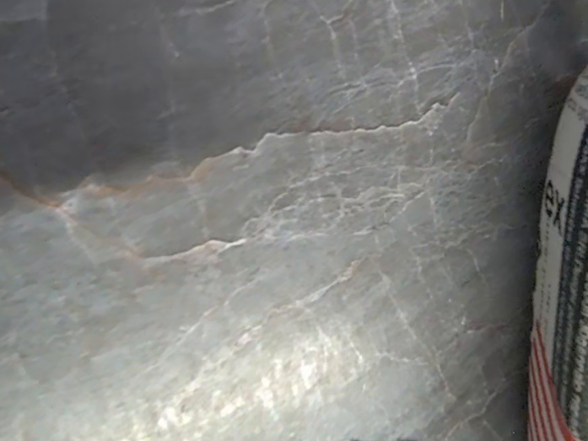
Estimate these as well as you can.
Q1. Nearer to camera: pixel (461, 307), or pixel (587, 438)? Tell me briefly.
A1. The closer one is pixel (587, 438).

Q2. Is pixel (100, 272) nearer the camera than pixel (244, 426), or is it the reverse? Tell me briefly.
A2. Closer: pixel (100, 272)

Q3. 8.2 cm: is pixel (359, 304) farther than that from the camera?
A3. Yep.

Q4. Taking depth into account, what's the distance between pixel (587, 438) and pixel (256, 170)? Tell me briefly.
A4. Roughly 10.6 cm.

Q5. Is the separation between pixel (198, 435) and the camera under 10 cm?
A5. Nope.

Q6. Is pixel (256, 170) less than 30 cm away from where the picture was taken?
A6. Yep.

